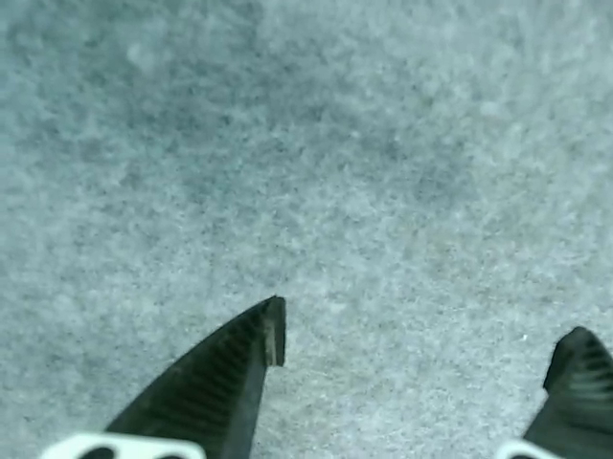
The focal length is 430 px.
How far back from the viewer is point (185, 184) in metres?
0.139

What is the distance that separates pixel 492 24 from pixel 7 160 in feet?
0.505

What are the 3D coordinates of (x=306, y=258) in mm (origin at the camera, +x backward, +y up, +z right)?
(-148, -10, -4)

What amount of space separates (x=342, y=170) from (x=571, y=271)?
0.088 m

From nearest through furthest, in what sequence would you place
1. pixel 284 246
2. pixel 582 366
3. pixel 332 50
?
pixel 582 366 → pixel 332 50 → pixel 284 246

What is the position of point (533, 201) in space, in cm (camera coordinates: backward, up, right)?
(-14.2, 0.9, 7.0)

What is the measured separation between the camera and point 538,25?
0.411 feet

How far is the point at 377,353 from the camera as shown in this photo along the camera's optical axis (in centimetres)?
16.1

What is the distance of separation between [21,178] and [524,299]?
175mm

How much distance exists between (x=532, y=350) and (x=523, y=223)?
0.170 feet

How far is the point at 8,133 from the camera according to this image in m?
0.134

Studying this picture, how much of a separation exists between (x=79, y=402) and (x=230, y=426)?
0.385 feet

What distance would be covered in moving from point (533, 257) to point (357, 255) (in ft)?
0.199

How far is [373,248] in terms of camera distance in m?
0.147

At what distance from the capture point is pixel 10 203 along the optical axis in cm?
14.2

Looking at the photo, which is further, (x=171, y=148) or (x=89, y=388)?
(x=89, y=388)

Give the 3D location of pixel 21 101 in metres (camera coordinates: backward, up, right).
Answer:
(-0.131, 0.039, -0.090)

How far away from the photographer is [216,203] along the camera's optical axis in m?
0.142

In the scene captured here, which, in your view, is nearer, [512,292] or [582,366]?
[582,366]

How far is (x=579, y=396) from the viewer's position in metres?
0.082

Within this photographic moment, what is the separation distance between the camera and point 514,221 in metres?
0.145

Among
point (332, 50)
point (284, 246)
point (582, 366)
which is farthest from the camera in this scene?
point (284, 246)

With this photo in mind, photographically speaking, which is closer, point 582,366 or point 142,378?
point 582,366
